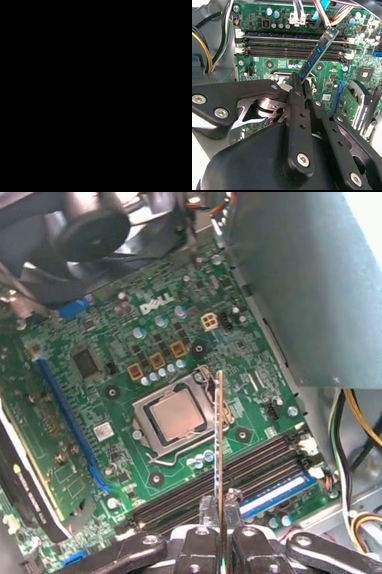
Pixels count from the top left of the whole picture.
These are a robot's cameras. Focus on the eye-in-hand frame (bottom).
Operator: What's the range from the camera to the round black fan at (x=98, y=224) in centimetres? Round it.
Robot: 14
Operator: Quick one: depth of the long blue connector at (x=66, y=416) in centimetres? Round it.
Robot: 24
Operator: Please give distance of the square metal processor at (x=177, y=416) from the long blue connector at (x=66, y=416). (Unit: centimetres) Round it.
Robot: 8
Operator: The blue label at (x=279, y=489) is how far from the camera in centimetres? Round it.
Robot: 23
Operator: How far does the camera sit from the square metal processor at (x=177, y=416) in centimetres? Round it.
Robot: 24
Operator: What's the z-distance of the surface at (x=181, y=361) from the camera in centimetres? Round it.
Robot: 24
